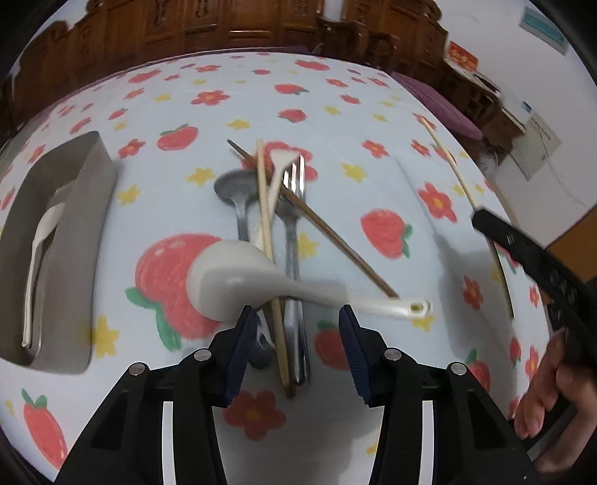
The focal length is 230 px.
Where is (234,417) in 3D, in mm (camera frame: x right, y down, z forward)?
(-38, 99, 108)

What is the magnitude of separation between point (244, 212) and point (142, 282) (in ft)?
0.307

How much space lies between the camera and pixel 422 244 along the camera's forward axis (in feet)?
0.628

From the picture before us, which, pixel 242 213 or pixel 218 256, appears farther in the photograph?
pixel 242 213

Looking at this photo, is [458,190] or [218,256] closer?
[218,256]

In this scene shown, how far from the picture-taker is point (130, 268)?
0.452ft

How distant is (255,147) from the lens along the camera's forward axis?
213 millimetres

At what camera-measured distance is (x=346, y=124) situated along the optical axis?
0.871ft

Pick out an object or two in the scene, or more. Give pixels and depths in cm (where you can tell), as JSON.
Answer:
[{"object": "metal tray", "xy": [86, 209]}, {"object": "dark chopstick", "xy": [317, 224], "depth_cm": 18.0}, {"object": "metal spoon", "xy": [237, 190], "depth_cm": 17.4}, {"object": "light chopstick", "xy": [265, 209], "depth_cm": 16.0}, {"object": "metal fork", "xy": [294, 231], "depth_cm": 17.3}, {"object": "white ceramic spoon", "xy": [238, 278], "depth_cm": 12.5}]

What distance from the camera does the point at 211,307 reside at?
12.5cm

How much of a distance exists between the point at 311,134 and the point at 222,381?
0.254 metres

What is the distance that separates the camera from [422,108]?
1.252 feet

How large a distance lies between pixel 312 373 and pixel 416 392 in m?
0.086

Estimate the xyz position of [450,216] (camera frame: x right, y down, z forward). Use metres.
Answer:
(0.175, -0.042, 0.220)

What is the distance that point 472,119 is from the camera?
0.797 meters

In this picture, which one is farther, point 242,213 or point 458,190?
point 458,190

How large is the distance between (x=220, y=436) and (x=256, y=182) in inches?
7.34

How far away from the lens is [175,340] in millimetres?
124
